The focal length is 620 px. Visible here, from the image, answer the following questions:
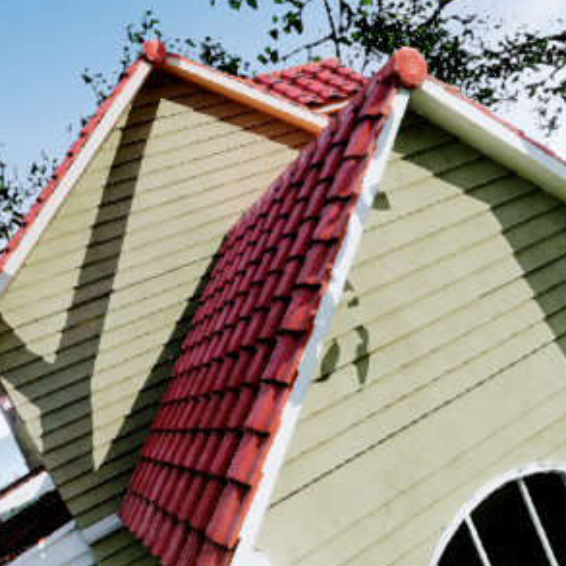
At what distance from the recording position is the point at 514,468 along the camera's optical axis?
18.6 ft

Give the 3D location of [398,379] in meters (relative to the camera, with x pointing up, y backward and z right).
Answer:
(-0.89, -5.48, 1.06)

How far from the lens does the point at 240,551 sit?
14.3 feet

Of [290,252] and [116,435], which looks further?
[116,435]

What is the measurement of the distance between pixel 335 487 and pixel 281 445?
2.52 feet

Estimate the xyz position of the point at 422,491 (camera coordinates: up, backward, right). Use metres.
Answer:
(-1.89, -5.29, 1.26)

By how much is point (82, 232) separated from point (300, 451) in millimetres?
6049

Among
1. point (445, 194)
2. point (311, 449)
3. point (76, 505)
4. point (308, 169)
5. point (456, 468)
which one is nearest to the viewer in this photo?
point (311, 449)

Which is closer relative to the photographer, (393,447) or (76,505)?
(393,447)

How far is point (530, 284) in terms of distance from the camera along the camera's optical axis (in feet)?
20.5

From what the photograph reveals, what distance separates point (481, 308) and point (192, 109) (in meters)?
6.61

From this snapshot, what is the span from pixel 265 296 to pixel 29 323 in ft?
15.0

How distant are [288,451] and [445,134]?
344cm

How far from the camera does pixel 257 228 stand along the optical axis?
8.23m

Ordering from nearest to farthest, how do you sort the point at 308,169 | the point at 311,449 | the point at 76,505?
the point at 311,449, the point at 308,169, the point at 76,505

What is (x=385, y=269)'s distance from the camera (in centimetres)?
567

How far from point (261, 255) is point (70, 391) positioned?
382 cm

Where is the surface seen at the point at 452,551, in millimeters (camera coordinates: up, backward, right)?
(-2507, -5326, 1585)

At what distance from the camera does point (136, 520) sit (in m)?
7.39

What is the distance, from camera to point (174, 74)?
10831 millimetres

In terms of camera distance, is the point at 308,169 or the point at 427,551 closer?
the point at 427,551

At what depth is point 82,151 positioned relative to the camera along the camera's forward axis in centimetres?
979

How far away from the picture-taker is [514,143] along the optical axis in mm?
6145
